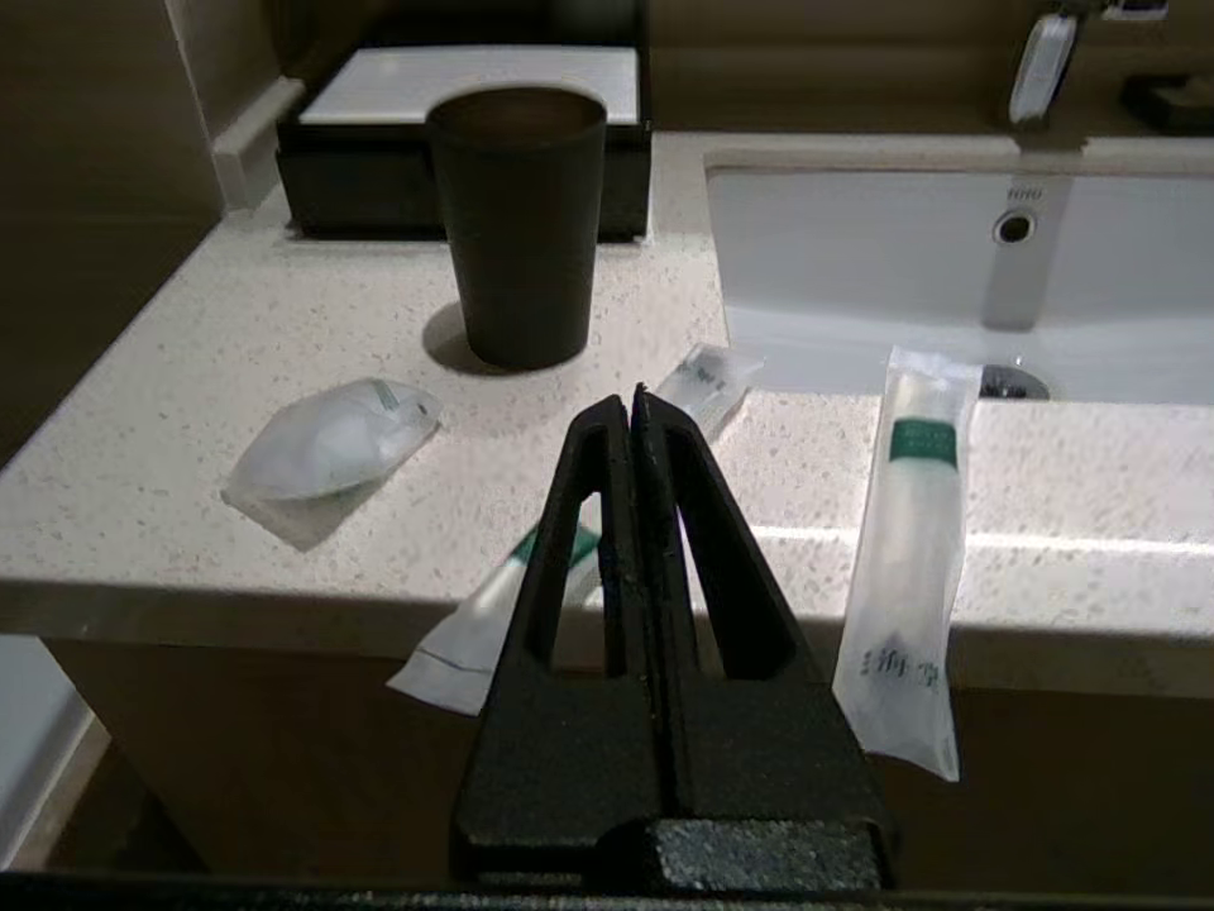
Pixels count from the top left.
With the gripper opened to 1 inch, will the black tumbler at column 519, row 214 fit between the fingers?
No.

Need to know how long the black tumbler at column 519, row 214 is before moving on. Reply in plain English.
At full length, the black tumbler at column 519, row 214 measures close to 4.9 inches.

